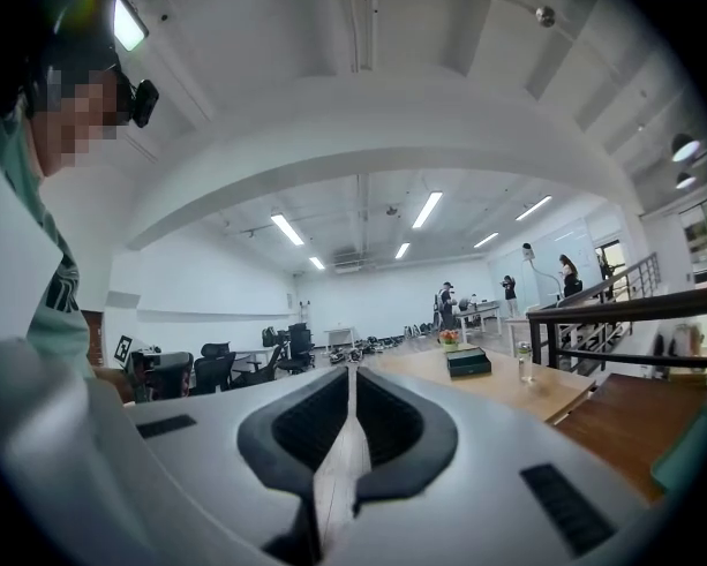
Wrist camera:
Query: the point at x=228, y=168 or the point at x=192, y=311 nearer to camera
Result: the point at x=228, y=168
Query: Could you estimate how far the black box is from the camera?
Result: approximately 3.0 ft
